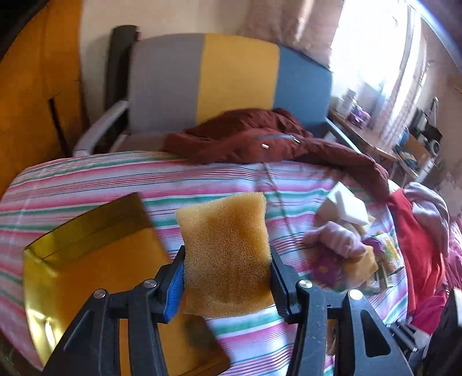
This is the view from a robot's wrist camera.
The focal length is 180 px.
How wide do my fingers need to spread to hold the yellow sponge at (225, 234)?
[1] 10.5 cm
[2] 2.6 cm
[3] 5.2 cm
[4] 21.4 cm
3

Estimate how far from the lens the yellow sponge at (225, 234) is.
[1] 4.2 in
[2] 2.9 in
1

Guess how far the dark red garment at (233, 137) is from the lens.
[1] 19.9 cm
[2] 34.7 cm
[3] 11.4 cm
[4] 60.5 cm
2

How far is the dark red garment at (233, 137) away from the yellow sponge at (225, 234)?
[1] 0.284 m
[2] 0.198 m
1

